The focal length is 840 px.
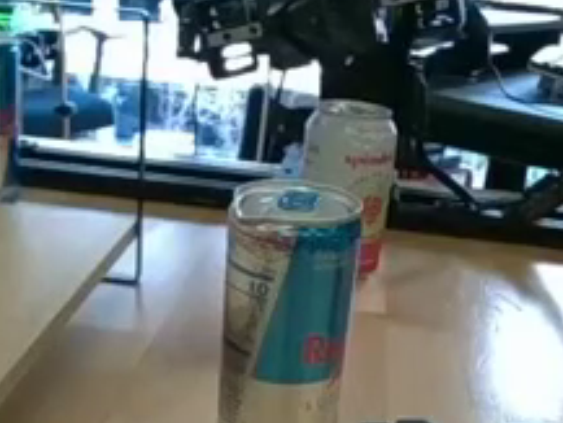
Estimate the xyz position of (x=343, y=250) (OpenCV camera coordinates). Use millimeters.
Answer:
(24, 15, 319)

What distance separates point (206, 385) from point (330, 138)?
0.211m

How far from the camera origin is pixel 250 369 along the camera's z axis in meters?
0.332

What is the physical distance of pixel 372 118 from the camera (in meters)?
0.589

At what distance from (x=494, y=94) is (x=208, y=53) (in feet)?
1.820

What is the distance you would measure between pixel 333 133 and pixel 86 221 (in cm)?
17.6

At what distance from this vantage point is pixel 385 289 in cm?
60.8

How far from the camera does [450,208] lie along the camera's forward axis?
2.445ft

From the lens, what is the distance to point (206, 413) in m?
0.424

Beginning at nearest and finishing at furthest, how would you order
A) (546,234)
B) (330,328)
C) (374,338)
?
(330,328) < (374,338) < (546,234)

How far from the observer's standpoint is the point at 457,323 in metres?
0.562

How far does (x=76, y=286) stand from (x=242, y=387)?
0.505 ft

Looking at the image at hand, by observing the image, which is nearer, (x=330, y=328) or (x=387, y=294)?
(x=330, y=328)

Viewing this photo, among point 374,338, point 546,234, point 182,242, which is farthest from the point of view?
point 546,234

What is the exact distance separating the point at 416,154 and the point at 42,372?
41.5cm

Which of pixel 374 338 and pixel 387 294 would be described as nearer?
pixel 374 338

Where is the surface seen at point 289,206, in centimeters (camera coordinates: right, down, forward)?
(0.3, -0.1, 32.7)

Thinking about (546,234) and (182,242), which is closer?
(182,242)

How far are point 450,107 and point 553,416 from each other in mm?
598

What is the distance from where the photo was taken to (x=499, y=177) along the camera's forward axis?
0.985 meters

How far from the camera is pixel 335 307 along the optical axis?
32.7cm

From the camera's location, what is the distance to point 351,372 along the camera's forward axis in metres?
0.483

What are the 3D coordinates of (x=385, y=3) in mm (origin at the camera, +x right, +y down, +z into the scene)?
(68, -132, 557)
